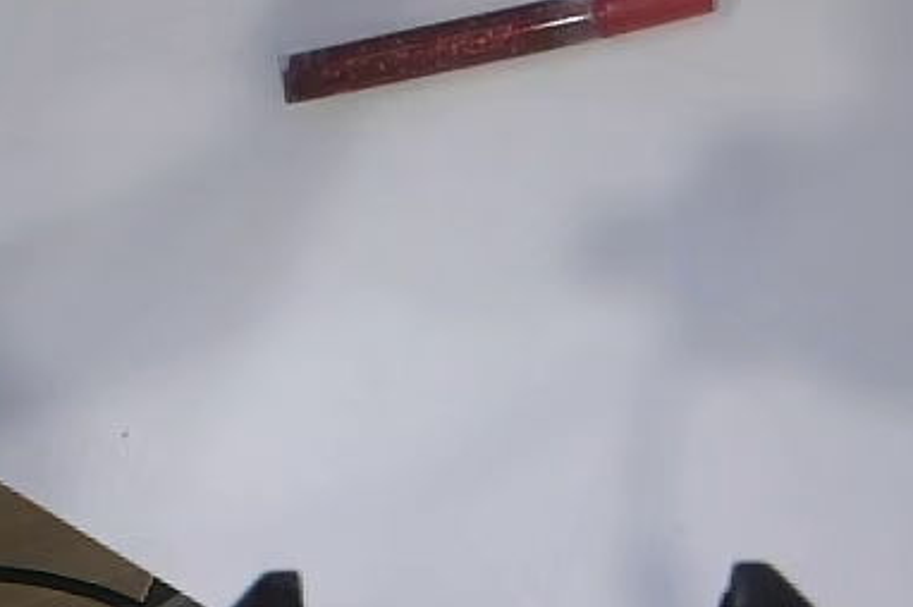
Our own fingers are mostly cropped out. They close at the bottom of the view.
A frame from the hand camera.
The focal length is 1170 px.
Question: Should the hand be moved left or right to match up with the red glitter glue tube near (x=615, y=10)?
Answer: right

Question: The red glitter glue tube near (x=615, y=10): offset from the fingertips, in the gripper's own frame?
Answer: right by 3.6 cm, then up by 2.4 cm, then forward by 24.4 cm

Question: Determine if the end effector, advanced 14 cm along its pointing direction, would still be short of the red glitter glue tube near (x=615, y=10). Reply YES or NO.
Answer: YES

